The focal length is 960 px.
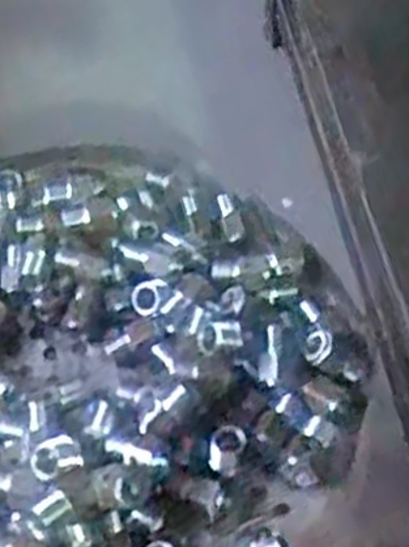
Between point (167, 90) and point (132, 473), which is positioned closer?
point (132, 473)

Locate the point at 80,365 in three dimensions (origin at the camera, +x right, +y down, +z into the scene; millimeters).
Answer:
(-87, 64, 680)

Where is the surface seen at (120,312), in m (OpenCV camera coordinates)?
(-0.059, 0.027, 0.687)

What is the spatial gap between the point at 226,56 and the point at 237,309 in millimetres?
808

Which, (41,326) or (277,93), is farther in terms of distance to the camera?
(277,93)

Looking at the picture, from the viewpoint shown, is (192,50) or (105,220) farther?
(192,50)

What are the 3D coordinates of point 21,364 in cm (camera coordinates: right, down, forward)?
(-12.9, 6.3, 68.7)

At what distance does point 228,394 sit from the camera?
0.631 m

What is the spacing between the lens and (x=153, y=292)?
672 mm

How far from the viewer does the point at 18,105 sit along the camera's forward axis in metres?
1.461

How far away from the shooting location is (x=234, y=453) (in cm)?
61.3

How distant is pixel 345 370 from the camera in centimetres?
64.1

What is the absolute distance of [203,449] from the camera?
2.036ft

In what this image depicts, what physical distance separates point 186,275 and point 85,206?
0.098 metres

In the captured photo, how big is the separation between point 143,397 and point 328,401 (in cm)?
12.0

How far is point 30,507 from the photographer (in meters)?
0.576

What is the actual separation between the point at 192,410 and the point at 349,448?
10.1 centimetres

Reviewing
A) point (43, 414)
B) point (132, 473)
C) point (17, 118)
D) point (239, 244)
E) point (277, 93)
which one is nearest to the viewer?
point (132, 473)

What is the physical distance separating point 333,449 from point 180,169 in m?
0.260

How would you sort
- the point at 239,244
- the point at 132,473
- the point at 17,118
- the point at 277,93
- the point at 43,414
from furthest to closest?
the point at 17,118
the point at 277,93
the point at 239,244
the point at 43,414
the point at 132,473

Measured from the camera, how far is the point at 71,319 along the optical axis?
687mm

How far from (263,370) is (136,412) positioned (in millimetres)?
86

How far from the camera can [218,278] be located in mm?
677
